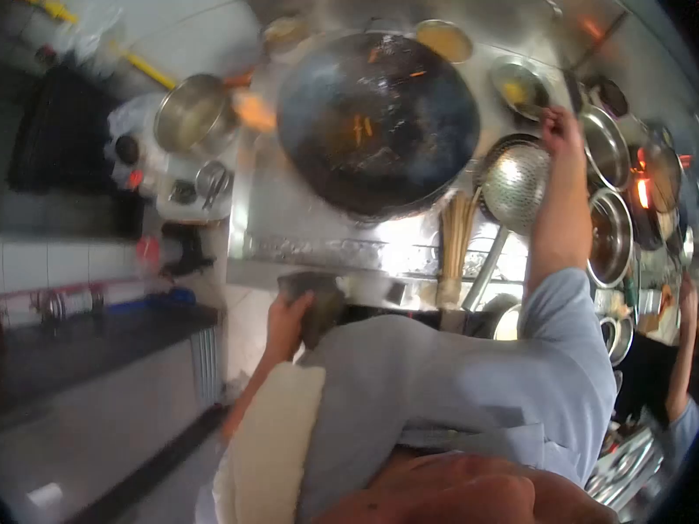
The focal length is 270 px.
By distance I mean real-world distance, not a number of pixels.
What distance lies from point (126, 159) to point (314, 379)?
4.033 feet

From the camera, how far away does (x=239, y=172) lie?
0.702 meters

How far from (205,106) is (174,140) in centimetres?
19.2

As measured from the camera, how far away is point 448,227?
596 mm

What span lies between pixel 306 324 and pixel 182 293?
1146 mm

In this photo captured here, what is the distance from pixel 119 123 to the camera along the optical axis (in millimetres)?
737

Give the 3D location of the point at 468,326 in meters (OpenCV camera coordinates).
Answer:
(0.458, 0.249, 0.937)

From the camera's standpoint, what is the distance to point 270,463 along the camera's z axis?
0.180 meters

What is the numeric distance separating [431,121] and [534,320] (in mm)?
493

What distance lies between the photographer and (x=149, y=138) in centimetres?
85.0

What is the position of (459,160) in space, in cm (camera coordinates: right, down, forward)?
(24.4, -21.6, 51.9)

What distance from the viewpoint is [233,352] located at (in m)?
1.365

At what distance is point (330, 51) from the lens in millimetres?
512

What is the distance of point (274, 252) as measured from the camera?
2.340 feet

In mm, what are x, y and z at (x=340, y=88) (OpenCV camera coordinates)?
(-14, -415, 545)

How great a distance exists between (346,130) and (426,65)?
27.5cm

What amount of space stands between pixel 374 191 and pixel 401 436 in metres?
0.546

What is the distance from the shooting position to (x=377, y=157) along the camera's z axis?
599mm
